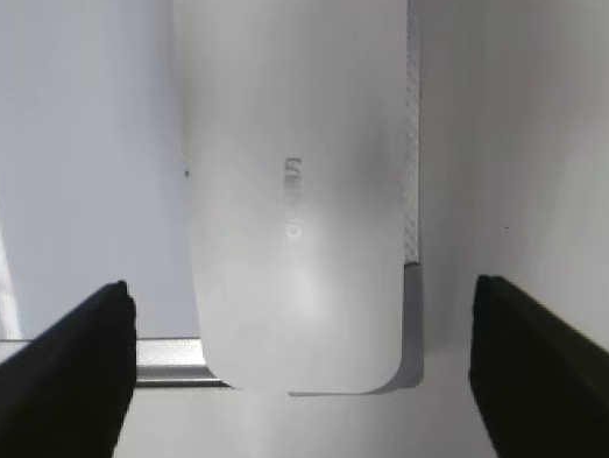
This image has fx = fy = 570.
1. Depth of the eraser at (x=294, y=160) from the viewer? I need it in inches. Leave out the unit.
6
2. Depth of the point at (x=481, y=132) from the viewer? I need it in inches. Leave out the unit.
7
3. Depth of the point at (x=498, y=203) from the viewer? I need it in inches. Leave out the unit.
8
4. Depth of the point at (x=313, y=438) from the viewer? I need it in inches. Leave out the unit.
9
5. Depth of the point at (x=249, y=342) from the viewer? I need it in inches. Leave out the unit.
7
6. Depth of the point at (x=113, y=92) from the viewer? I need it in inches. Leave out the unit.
7
